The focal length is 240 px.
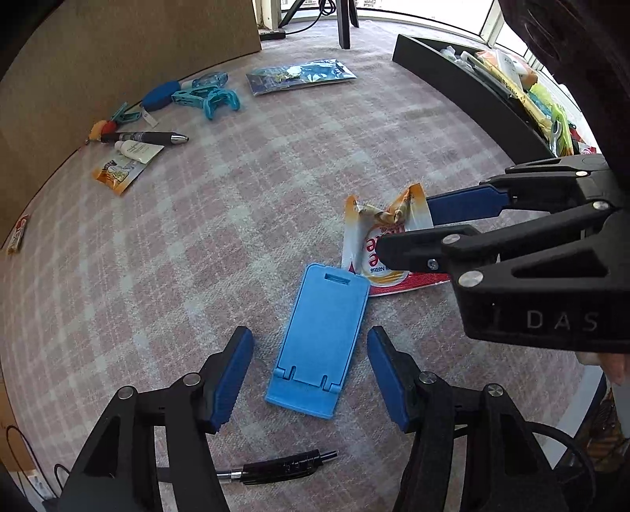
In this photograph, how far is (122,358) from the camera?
11.4 cm

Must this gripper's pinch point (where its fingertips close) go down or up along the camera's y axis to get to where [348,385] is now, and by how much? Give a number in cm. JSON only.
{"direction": "down", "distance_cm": 2.8}

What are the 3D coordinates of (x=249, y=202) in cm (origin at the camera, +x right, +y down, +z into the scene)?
(-4.0, -4.2, 14.9)

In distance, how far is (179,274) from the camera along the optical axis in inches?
5.22

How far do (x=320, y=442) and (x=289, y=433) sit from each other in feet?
0.058

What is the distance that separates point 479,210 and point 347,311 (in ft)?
0.306

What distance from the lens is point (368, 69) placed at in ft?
0.703

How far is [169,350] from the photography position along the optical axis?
11.8 cm

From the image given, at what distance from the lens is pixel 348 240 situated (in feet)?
0.439

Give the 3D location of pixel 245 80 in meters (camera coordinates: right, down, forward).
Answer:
(-0.072, -0.204, 0.199)

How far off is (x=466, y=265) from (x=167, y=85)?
331 mm

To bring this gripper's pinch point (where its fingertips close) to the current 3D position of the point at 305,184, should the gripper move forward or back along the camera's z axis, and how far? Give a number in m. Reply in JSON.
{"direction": "forward", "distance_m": 0.022}

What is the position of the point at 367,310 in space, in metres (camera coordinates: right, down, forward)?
(0.031, 0.024, 0.129)

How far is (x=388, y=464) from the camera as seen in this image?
100 millimetres

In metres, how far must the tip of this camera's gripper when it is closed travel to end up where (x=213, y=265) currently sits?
0.068

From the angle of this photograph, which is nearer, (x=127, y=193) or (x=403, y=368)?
(x=403, y=368)

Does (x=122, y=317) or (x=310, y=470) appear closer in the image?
(x=310, y=470)

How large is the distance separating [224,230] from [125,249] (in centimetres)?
8.1

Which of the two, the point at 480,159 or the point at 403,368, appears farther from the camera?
the point at 480,159

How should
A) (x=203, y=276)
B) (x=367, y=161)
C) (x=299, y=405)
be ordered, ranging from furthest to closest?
(x=367, y=161) > (x=203, y=276) > (x=299, y=405)

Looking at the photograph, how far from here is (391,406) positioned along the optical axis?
7.5 centimetres

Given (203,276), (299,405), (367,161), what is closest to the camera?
(299,405)

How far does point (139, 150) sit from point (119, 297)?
0.130m

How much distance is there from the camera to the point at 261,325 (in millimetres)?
125

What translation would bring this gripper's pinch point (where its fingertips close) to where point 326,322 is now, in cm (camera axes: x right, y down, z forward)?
(0.8, -0.6, -1.0)

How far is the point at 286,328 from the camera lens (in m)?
0.120

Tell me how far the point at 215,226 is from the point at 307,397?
113 mm
